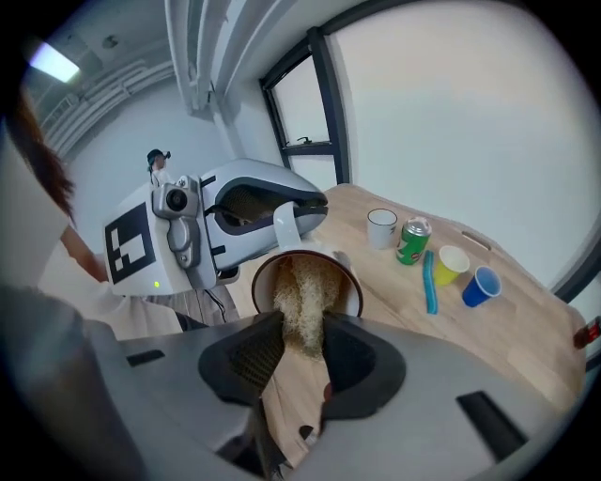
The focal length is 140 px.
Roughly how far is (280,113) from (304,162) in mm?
646

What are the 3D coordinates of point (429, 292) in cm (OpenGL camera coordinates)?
(27.4, -11.0, -23.3)

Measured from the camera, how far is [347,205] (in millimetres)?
575

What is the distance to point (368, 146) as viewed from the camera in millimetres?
799

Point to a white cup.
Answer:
(352,298)

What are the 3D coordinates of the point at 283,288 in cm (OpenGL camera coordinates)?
(-1.5, -3.8, -11.0)

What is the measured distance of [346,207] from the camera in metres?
0.566

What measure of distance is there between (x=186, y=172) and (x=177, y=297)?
1751 millimetres

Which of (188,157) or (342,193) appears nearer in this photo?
(342,193)

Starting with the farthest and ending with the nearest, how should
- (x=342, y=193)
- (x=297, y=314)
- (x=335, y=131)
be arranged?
(x=335, y=131)
(x=342, y=193)
(x=297, y=314)

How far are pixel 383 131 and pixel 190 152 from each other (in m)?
2.407

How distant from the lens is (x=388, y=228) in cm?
31.3

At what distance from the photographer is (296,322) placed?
0.101 meters

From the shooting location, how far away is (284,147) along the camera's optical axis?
4.952 feet

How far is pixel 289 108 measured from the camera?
109.7 cm

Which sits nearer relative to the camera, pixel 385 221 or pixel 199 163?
pixel 385 221

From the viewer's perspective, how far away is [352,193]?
25.46 inches

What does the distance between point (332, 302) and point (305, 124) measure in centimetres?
148.5
